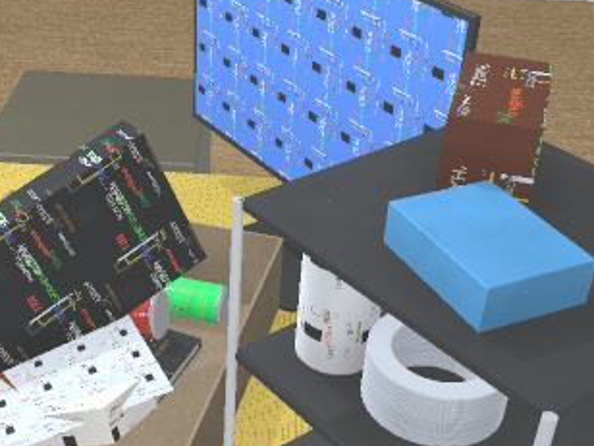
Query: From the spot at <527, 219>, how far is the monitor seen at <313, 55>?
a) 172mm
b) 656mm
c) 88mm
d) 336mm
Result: b
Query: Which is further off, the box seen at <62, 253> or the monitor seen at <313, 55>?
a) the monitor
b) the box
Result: a
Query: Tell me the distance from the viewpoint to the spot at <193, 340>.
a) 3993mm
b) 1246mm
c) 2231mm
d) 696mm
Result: b
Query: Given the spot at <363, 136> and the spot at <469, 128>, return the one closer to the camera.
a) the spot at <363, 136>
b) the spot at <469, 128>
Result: b
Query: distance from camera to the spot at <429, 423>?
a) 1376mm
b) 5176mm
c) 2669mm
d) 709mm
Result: d
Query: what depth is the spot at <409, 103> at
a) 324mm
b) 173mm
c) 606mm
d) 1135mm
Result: d
